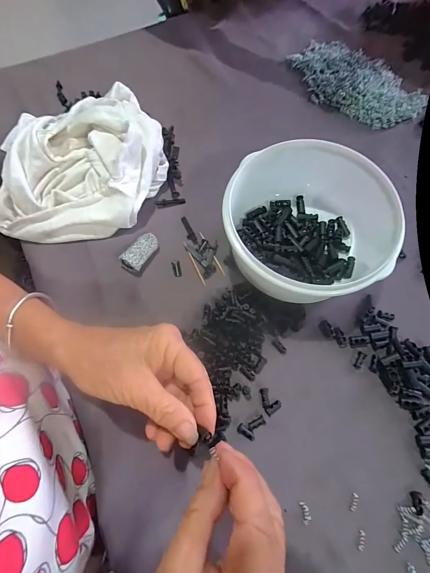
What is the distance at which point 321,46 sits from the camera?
434mm

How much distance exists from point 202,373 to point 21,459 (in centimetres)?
12.9

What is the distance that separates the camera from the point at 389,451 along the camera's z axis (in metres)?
0.269

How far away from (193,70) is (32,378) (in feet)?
1.457

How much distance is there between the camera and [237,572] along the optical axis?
13.6 cm

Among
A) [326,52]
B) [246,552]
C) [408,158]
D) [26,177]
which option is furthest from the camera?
[326,52]

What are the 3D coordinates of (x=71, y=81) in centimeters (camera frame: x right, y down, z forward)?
(-21.1, -30.2, 42.9)

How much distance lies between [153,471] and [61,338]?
15.2 cm

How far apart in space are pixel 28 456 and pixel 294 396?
22.5cm

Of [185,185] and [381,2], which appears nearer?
[185,185]

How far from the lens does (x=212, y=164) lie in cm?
38.6

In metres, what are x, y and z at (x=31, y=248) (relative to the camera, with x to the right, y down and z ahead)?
(-0.213, -0.044, 0.340)

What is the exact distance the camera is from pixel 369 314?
303mm

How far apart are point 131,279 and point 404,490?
0.327 m

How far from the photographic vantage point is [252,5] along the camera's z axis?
465 millimetres

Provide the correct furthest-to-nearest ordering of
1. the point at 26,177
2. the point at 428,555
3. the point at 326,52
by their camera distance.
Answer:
the point at 326,52, the point at 26,177, the point at 428,555

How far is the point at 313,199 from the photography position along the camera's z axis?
352 millimetres

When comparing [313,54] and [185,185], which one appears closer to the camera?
[185,185]

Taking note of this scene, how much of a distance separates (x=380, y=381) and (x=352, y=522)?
0.405ft

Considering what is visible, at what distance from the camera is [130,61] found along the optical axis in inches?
16.57

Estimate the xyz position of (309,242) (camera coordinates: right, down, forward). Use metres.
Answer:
(0.104, -0.048, 0.320)

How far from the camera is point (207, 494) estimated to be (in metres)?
0.170

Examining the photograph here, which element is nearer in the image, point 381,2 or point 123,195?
point 123,195
